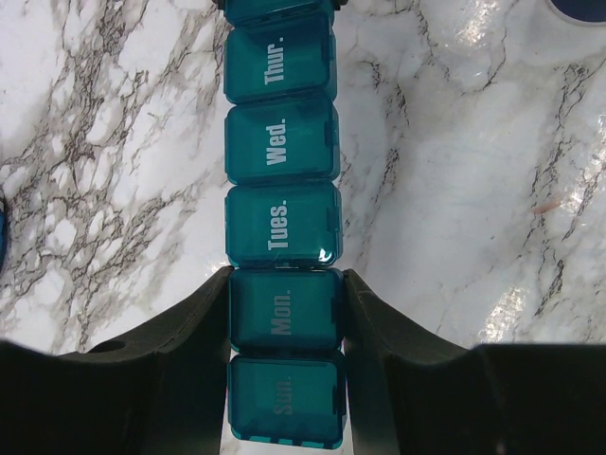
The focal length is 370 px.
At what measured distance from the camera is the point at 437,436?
0.158 ft

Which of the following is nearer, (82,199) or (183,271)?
(183,271)

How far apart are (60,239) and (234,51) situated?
0.230m

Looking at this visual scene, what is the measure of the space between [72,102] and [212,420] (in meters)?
0.272

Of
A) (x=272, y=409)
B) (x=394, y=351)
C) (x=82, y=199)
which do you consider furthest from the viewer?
(x=82, y=199)

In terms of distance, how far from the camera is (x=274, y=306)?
0.121 meters

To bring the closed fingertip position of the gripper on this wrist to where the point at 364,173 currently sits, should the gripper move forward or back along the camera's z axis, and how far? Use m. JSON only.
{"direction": "forward", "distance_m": 0.063}

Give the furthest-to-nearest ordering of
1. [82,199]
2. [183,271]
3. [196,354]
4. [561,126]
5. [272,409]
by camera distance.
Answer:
1. [82,199]
2. [183,271]
3. [561,126]
4. [272,409]
5. [196,354]

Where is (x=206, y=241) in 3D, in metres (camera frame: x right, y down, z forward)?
(-0.065, 0.006, 0.243)

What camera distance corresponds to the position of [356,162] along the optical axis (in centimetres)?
21.3

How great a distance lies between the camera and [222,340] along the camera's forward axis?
0.118 m

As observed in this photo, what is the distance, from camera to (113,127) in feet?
0.870

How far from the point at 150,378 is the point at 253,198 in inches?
2.85

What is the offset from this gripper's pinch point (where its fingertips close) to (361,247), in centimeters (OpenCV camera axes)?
(3.8, -1.0, 6.4)

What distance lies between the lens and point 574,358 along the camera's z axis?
3.3 cm

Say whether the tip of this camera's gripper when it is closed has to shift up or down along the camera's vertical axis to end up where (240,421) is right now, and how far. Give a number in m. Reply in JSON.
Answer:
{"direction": "down", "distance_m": 0.043}

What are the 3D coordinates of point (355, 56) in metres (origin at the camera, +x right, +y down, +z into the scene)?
(0.029, -0.101, 0.213)

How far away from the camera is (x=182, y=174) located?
0.248 metres

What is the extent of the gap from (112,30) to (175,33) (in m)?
0.055

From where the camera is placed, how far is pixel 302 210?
12.1 centimetres

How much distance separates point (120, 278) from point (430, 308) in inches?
8.28

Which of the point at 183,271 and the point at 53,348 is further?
the point at 53,348

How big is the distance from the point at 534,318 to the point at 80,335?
11.88 inches

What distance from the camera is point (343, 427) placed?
115 millimetres

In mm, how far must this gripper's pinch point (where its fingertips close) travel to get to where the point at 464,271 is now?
102

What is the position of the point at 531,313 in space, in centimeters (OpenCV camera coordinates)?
(11.5, 4.1, 18.7)
